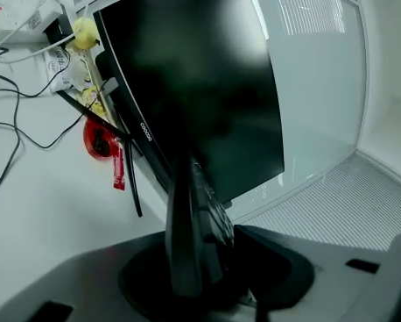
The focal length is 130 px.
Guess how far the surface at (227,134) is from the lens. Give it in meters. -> ~0.327 m.
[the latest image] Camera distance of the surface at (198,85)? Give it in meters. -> ~0.267 m.
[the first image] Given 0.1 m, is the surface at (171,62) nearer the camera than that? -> Nope.
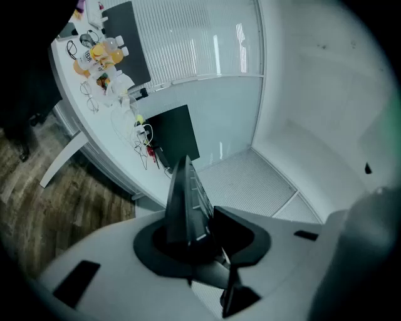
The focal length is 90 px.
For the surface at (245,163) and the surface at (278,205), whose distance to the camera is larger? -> The surface at (245,163).
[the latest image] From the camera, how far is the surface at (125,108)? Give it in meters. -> ~0.489 m.
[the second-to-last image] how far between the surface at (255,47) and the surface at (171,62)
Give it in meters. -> ~0.205 m.
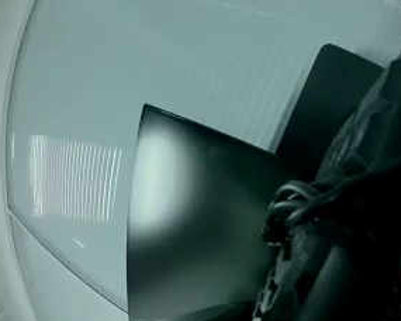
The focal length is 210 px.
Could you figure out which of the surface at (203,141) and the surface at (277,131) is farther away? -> The surface at (277,131).
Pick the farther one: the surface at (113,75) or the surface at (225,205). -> The surface at (113,75).
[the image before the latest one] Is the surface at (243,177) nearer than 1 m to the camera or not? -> Nope.
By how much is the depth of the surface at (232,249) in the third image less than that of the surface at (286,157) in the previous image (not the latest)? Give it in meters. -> 1.202 m.
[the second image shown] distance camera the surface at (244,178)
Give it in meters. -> ~1.453 m.
